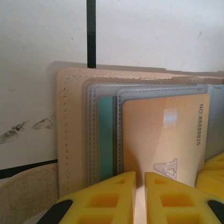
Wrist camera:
Verify: TCP axis passes within 1 cm of the yellow card located at [162, 135]. nope
If I'm looking through this camera, how far away is the yellow card located at [162, 135]? Roughly is fine. 10 cm
